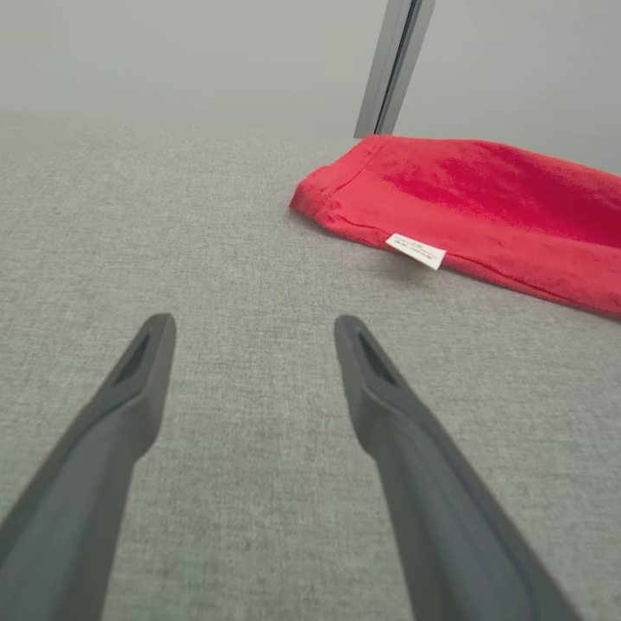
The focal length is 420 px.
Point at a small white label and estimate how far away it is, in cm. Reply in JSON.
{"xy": [425, 253], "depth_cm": 19.9}
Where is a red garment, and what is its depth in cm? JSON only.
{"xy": [452, 197], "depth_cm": 26.6}
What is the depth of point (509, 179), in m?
0.255
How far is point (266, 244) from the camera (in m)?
0.221
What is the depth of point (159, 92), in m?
0.635
